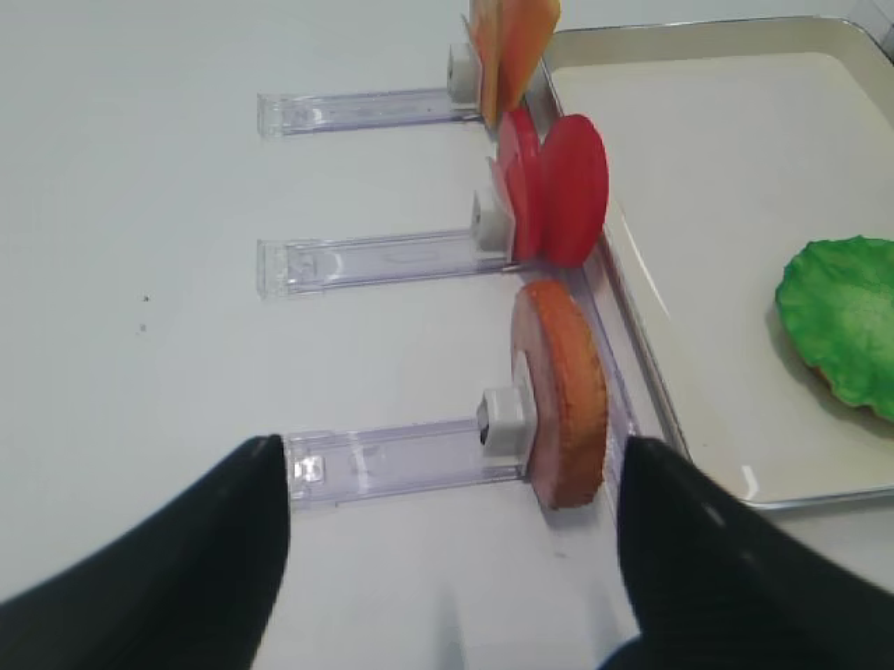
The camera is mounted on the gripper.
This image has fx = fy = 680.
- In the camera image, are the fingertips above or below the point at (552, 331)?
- Below.
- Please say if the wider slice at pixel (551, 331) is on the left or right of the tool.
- Right.
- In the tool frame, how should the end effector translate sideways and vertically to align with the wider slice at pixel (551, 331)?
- 40 millimeters right and 36 millimeters down.
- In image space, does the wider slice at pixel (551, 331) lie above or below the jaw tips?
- Above.
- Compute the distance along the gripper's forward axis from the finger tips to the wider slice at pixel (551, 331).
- Approx. 138 millimeters.
